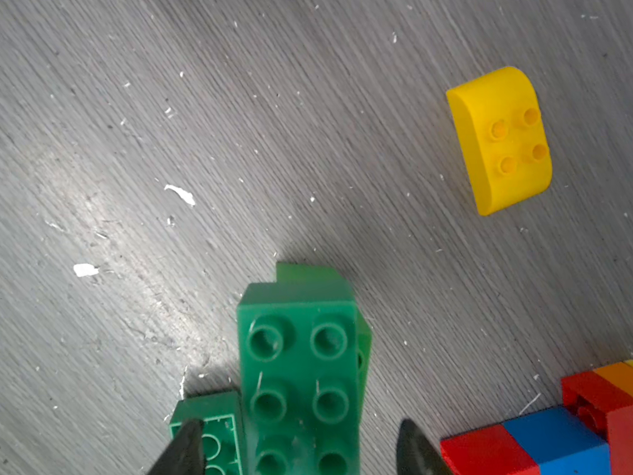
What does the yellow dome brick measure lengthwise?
5.8 centimeters

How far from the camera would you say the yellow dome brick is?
17.3 centimeters

